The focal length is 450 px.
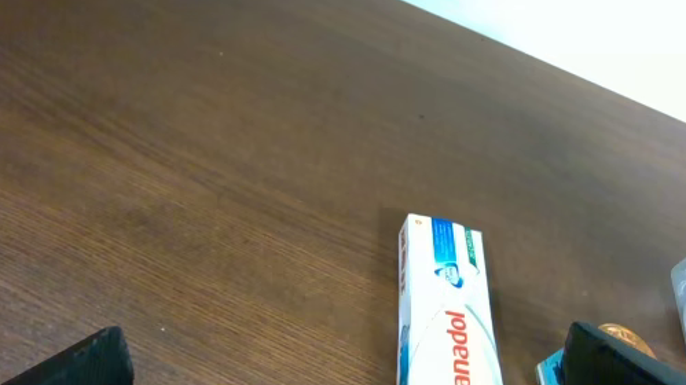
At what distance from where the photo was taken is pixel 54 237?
0.239m

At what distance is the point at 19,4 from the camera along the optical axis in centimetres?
36.4

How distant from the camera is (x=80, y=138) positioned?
0.946 ft

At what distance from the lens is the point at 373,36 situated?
1.583 feet

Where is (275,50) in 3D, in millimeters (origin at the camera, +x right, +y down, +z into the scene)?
(-62, -132, 416)

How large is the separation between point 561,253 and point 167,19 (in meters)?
0.387

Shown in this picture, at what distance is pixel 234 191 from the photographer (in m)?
0.292

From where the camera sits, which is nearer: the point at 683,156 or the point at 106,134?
the point at 106,134

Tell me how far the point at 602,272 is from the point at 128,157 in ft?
1.136

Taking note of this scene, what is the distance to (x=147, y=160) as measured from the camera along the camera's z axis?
0.953 ft

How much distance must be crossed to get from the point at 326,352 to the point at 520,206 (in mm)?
207

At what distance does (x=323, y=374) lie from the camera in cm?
22.7

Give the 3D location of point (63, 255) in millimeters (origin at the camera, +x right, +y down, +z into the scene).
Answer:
(-146, 33, 234)

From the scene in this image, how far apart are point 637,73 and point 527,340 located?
17.08 inches

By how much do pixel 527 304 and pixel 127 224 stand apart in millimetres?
253

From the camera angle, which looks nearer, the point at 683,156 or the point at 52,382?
the point at 52,382

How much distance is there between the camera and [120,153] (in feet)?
0.946

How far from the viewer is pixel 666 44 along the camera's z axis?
0.508 meters

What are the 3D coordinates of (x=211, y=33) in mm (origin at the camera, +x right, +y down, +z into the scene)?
(-119, -144, 405)

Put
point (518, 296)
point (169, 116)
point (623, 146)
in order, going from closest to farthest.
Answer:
1. point (518, 296)
2. point (169, 116)
3. point (623, 146)

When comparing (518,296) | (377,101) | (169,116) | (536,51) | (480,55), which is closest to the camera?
(518,296)

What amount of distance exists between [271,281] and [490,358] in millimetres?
124

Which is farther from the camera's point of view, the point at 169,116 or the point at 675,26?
the point at 675,26
